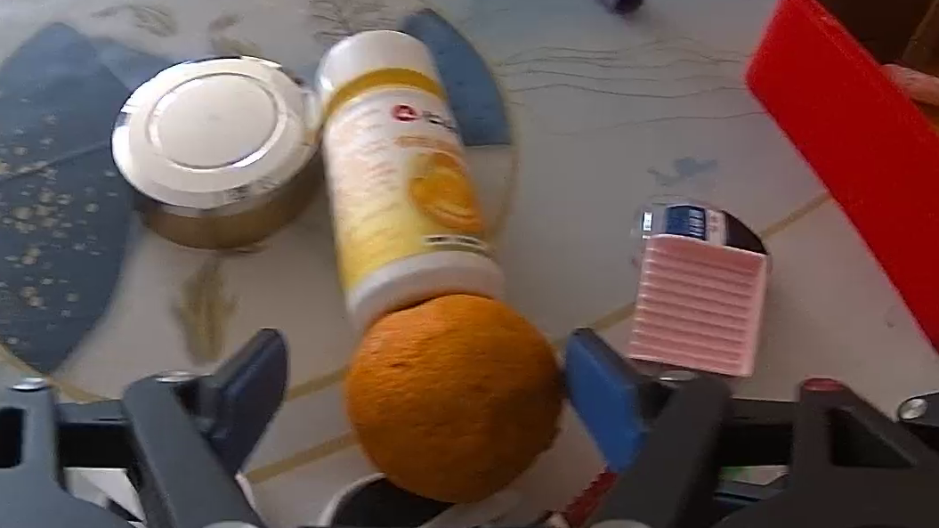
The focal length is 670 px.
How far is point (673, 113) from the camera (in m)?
0.282
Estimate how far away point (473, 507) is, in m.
0.161
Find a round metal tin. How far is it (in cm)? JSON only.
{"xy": [215, 146], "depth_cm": 21.6}
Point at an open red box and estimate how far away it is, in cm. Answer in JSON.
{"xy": [870, 169], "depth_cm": 23.3}
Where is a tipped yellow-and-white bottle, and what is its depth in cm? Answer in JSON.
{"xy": [400, 169], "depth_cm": 19.0}
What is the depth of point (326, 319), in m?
0.206
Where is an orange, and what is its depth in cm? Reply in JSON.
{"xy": [450, 396], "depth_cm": 14.4}
